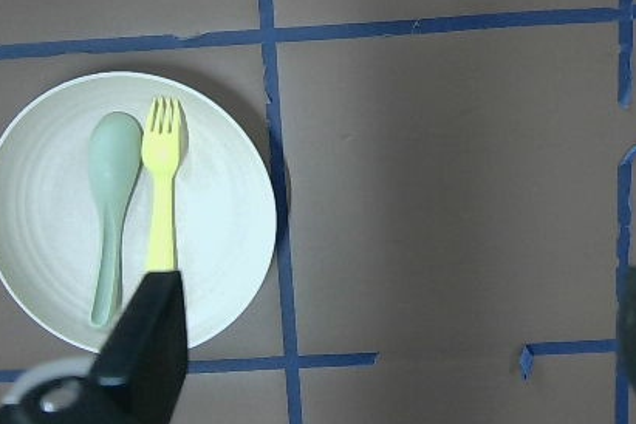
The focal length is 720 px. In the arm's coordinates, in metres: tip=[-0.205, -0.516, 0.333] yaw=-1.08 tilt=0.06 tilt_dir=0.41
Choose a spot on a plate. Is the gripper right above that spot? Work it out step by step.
Plate: pixel (37, 208)
Where the gripper would land: (375, 97)
Gap right in the picture ≈ -0.235 m
Gap up in the picture ≈ -0.074 m
Picture right, in the arm's axes = (cos(yaw), sin(yaw)) = (cos(-1.08), sin(-1.08)) = (0.471, -0.882)
Picture up, in the arm's axes = (-sin(yaw), cos(yaw)) = (0.882, 0.471)
Move = gap right × picture right + gap up × picture up = -0.235 × (0.471, -0.882) + (-0.074) × (0.882, 0.471) = (-0.176, 0.172) m
Target = tip + move = (-0.205, -0.516) + (-0.176, 0.172) = (-0.381, -0.344) m
Distance to move = √((-0.176)² + 0.172²) = 0.246 m
Lined up (within 0.02 m)? 0.246 ≥ 0.02, so no
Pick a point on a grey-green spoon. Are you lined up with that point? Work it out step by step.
Grey-green spoon: pixel (116, 135)
Where the gripper would land: (375, 97)
Gap right in the picture ≈ -0.174 m
Gap up in the picture ≈ -0.023 m
Picture right, in the arm's axes = (cos(yaw), sin(yaw)) = (cos(-1.08), sin(-1.08)) = (0.471, -0.882)
Picture up, in the arm's axes = (-sin(yaw), cos(yaw)) = (0.882, 0.471)
Move = gap right × picture right + gap up × picture up = -0.174 × (0.471, -0.882) + (-0.023) × (0.882, 0.471) = (-0.102, 0.143) m
Target = tip + move = (-0.205, -0.516) + (-0.102, 0.143) = (-0.307, -0.373) m
Distance to move = √((-0.102)² + 0.143²) = 0.176 m
Lined up (within 0.02 m)? 0.176 ≥ 0.02, so no
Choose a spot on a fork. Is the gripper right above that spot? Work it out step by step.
Fork: pixel (161, 150)
Where the gripper would land: (375, 97)
Gap right in the picture ≈ -0.143 m
Gap up in the picture ≈ -0.032 m
Picture right, in the arm's axes = (cos(yaw), sin(yaw)) = (cos(-1.08), sin(-1.08)) = (0.471, -0.882)
Picture up, in the arm's axes = (-sin(yaw), cos(yaw)) = (0.882, 0.471)
Move = gap right × picture right + gap up × picture up = -0.143 × (0.471, -0.882) + (-0.032) × (0.882, 0.471) = (-0.096, 0.111) m
Target = tip + move = (-0.205, -0.516) + (-0.096, 0.111) = (-0.301, -0.405) m
Distance to move = √((-0.096)² + 0.111²) = 0.147 m
Lined up (within 0.02 m)? 0.147 ≥ 0.02, so no
